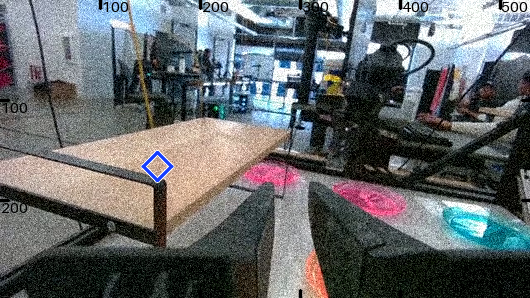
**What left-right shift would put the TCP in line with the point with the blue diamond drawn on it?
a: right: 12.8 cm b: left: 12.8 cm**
b: left: 12.8 cm

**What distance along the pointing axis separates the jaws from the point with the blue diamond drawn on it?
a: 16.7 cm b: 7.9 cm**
a: 16.7 cm

